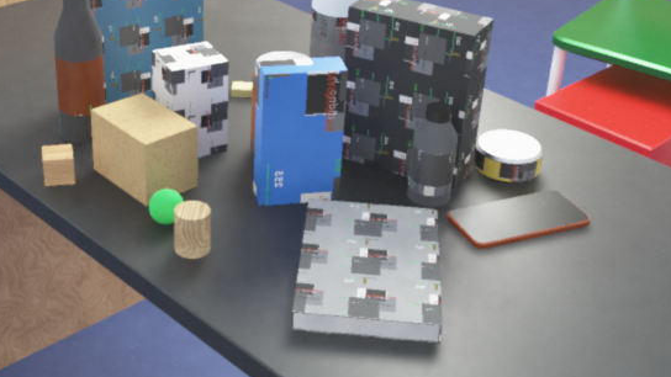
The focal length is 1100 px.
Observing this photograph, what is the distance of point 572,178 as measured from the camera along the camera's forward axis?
140.7 cm

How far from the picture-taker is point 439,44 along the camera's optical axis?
4.195 ft

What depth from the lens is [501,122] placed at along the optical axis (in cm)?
152.9

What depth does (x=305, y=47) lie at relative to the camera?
1.712 meters

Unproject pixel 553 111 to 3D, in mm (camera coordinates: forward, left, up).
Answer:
(2463, -483, 172)

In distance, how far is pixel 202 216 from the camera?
46.52 inches

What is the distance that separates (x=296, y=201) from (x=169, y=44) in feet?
1.074

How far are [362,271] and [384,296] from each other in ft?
0.153

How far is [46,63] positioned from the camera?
5.270ft

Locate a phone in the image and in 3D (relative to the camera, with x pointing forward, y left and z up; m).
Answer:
(517,218), at (1.299, -0.212, -0.035)

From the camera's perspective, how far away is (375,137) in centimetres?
137.7

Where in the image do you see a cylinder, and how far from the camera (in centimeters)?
(193, 229), 118.0 centimeters

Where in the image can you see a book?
[369,272]

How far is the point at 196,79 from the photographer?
52.54 inches

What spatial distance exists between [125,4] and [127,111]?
182 mm

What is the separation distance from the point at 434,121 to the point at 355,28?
0.152 metres

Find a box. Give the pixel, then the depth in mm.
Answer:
[144,12], 1437 mm

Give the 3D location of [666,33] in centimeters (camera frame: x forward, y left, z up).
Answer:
(258.1, -76.8, 36.0)
